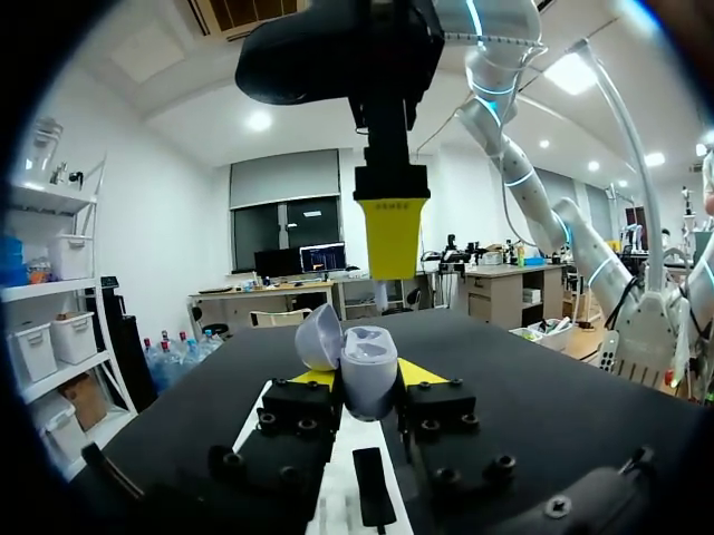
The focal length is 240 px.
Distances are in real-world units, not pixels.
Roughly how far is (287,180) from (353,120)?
1165 mm

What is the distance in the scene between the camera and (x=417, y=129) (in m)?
2.38

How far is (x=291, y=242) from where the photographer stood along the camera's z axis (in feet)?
9.50

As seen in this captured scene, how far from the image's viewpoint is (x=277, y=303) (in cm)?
258.5

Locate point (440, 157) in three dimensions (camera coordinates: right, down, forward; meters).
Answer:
(0.953, -1.509, 2.735)

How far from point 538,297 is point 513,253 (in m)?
0.59

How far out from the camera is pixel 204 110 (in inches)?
55.58

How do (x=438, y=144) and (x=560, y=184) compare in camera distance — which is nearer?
(x=438, y=144)

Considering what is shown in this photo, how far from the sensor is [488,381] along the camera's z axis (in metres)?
0.28

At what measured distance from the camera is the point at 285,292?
2.16 meters

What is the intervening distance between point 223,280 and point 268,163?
167.9cm

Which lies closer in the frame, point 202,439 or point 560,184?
point 202,439

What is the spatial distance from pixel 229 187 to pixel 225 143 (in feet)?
2.41

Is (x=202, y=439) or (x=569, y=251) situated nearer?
(x=202, y=439)

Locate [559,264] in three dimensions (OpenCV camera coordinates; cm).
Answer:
(192.6, -7.4, 178.2)

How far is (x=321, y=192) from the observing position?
9.276 feet

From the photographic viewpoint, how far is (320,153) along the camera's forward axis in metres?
2.80
